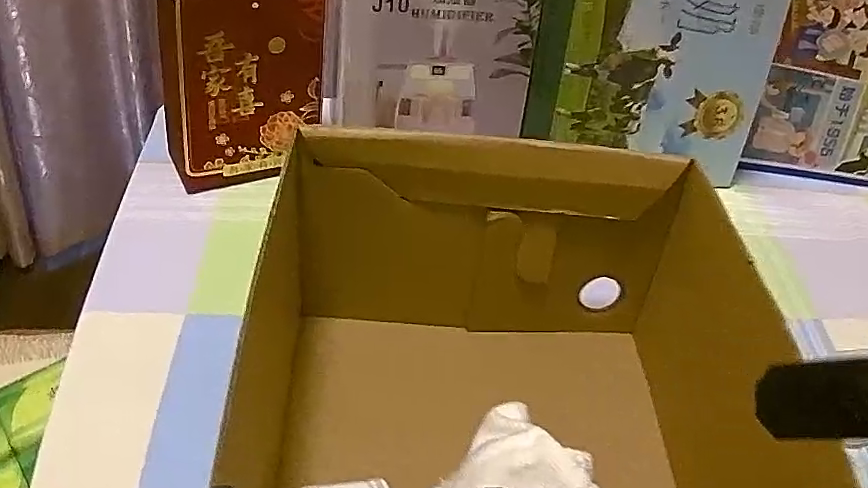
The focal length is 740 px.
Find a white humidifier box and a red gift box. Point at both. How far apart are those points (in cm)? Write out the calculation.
White humidifier box: at (436, 31), depth: about 47.2 cm
Red gift box: at (251, 72), depth: about 49.0 cm
Difference in the image plane: about 12.8 cm
Depth difference = 49.0 - 47.2 = 1.8 cm
Total distance = sqrt(difference in the image plane^2 + depth difference^2) = sqrt(12.8^2 + 1.8^2) = 12.9 cm
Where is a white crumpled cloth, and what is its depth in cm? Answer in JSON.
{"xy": [521, 458], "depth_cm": 30.6}
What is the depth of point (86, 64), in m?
1.42
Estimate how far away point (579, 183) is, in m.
0.37
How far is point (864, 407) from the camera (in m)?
0.15
